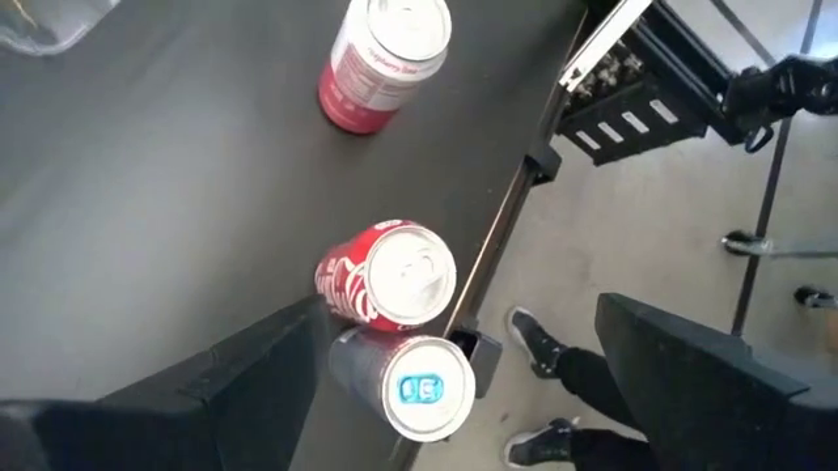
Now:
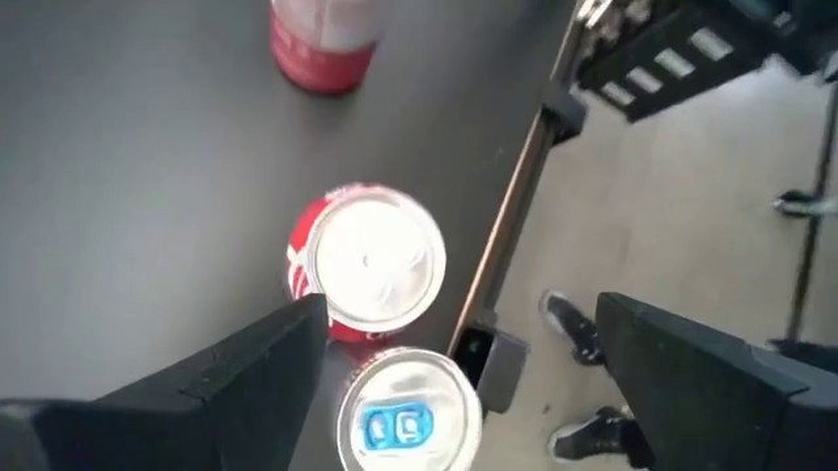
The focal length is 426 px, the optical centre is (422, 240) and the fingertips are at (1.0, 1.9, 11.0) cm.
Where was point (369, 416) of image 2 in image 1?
[403, 380]
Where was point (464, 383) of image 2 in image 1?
[464, 364]
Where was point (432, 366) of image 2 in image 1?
[445, 351]
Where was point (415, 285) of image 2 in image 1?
[433, 295]
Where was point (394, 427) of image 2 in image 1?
[418, 389]
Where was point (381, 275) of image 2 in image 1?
[412, 285]
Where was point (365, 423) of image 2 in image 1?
[400, 384]
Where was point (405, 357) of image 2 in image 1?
[428, 343]
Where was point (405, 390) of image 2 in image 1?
[426, 365]
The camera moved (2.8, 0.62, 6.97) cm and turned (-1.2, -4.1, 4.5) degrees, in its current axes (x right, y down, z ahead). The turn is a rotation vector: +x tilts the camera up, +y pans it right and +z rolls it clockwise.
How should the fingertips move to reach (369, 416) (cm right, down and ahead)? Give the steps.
In image 1: (403, 380)
Lens distortion: small
Corrected for the turn = (403, 380) rotated by (1.2, 4.1, -4.5) degrees = (444, 370)
Shift in x = 444 - 369 = 75 px
Pixels from centre = 444 - 422 = 22 px
Depth = (focal length * move right - pixels from centre * move ahead) / shift = (426 * 2.8 - 22 * 6.97) / 75 = (1192.8 - 153.34) / 75 = 1039.46 / 75 = 13.9 cm
Right of the camera = (x - centre x) * depth / focal length = (369 - 422) * 13.9 / 426 = -1.7 cm
Down from the camera = (y - centre y) * depth / focal length = (416 - 240) * 13.9 / 426 = 5.7 cm
From the fingertips = (right, down, depth) - fingertips = (-1.7, 5.7, 13.9) - (1.0, 1.9, 11.0) = (-2.7, 3.8, 2.9) cm
Is that point where the fingertips would close? no
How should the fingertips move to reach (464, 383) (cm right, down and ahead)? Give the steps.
In image 1: (464, 364)
Lens distortion: small
Corrected for the turn = (464, 364) rotated by (1.2, 4.1, -4.5) degrees = (504, 351)
Shift in x = 504 - 464 = 40 px
Pixels from centre = 504 - 422 = 82 px
Depth = (focal length * move right - pixels from centre * move ahead) / shift = (426 * 2.8 - 82 * 6.97) / 40 = (1192.8 - 571.54) / 40 = 621.26 / 40 = 15.5 cm
Right of the camera = (x - centre x) * depth / focal length = (464 - 422) * 15.5 / 426 = 1.5 cm
Down from the camera = (y - centre y) * depth / focal length = (383 - 240) * 15.5 / 426 = 5.2 cm
From the fingertips = (right, down, depth) - fingertips = (1.5, 5.2, 15.5) - (1.0, 1.9, 11.0) = (0.5, 3.3, 4.5) cm
Is that point where the fingertips would close? no
